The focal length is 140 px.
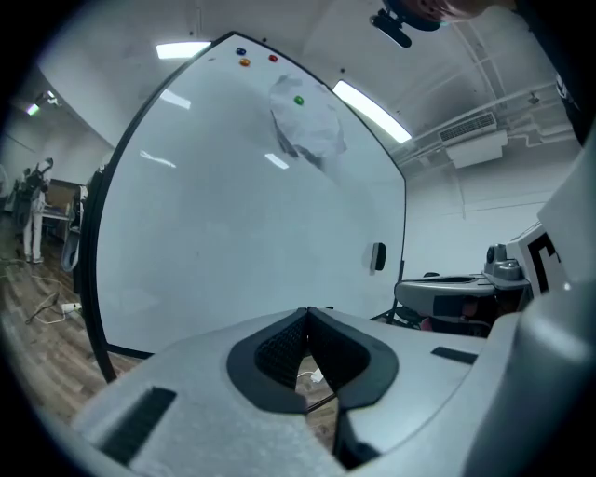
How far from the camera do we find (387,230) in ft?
2.082

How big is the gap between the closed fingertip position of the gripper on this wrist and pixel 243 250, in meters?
0.204

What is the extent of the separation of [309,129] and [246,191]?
0.823 feet

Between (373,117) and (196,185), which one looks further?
(373,117)

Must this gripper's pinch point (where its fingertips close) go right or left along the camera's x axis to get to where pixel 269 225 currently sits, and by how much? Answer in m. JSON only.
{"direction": "left", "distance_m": 0.081}

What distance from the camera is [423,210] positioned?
2370 mm

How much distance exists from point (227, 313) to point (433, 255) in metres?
3.129

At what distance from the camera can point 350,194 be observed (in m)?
0.448

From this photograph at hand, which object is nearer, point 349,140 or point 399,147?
point 349,140

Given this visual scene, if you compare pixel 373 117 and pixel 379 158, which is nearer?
pixel 379 158

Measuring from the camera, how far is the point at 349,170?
0.443 meters

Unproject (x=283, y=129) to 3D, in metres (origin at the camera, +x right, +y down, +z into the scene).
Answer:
(-0.049, -0.265, 0.289)

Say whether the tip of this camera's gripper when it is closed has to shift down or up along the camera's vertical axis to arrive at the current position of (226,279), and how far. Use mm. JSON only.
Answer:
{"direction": "down", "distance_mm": 26}

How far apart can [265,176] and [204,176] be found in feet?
0.403

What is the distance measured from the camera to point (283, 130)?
289 millimetres

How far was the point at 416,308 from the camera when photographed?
0.111m

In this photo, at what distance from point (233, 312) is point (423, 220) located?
3.358 m

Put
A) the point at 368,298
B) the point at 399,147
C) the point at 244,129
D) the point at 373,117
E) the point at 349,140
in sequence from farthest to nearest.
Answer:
the point at 399,147, the point at 373,117, the point at 368,298, the point at 349,140, the point at 244,129

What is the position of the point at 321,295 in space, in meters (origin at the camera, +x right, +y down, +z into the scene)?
(0.052, 0.167, 0.395)

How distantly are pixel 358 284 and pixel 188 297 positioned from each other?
52.2 cm

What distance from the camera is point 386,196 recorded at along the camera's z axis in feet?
2.006

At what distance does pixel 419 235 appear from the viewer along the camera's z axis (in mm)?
2371

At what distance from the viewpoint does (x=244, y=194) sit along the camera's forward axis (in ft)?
0.852

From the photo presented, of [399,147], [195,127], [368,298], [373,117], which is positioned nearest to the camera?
[195,127]

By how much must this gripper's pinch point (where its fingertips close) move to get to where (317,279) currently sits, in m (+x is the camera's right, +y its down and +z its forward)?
(0.028, 0.060, 0.271)

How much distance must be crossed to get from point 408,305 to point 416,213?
3.335 metres

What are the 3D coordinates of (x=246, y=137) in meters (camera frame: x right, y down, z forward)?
(-0.122, -0.216, 0.248)
